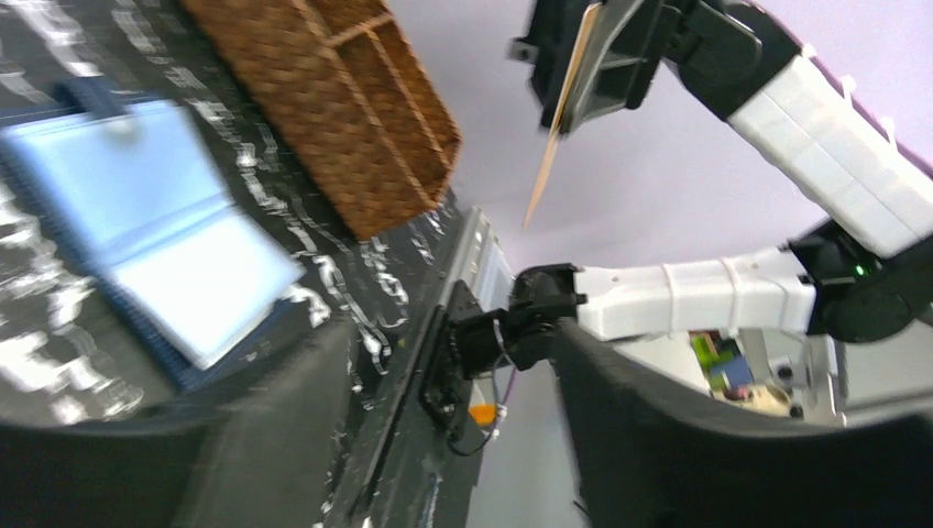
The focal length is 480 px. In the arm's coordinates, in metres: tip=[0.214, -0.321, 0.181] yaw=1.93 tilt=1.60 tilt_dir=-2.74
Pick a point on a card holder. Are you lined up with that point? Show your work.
Card holder: at (114, 173)
Spot straight below the gripper: (121, 436)
Offset right in the image ≈ -0.067 m
Offset up in the image ≈ 0.108 m
Image right, in the arm's axes = (cos(yaw), sin(yaw)) = (cos(1.93), sin(1.93)) = (-0.352, 0.936)
Image up, in the arm's axes = (-sin(yaw), cos(yaw)) = (-0.936, -0.352)
Move = offset right × image right + offset up × image up = -0.067 × (-0.352, 0.936) + 0.108 × (-0.936, -0.352) = (-0.078, -0.101) m
Target = tip + move = (0.214, -0.321) + (-0.078, -0.101) = (0.136, -0.422) m
Distance to move = √((-0.078)² + (-0.101)²) = 0.128 m
Lined up (within 0.02 m)? 0.128 ≥ 0.02, so no
